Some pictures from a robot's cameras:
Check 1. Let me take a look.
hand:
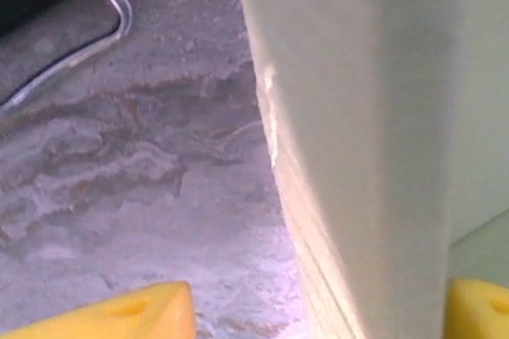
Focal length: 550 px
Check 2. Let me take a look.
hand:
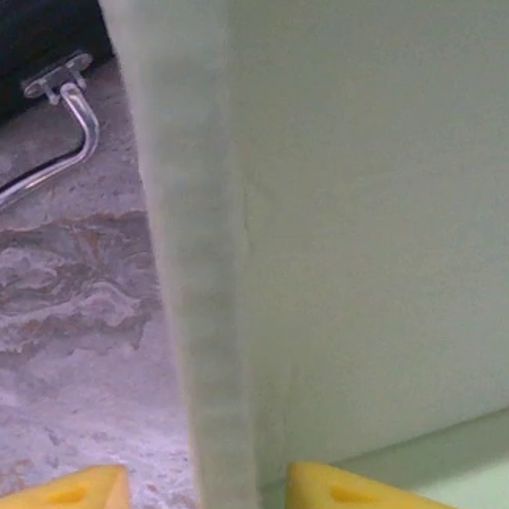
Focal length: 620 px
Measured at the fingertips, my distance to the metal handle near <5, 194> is 9 in.
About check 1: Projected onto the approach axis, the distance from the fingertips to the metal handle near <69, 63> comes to 8 in.
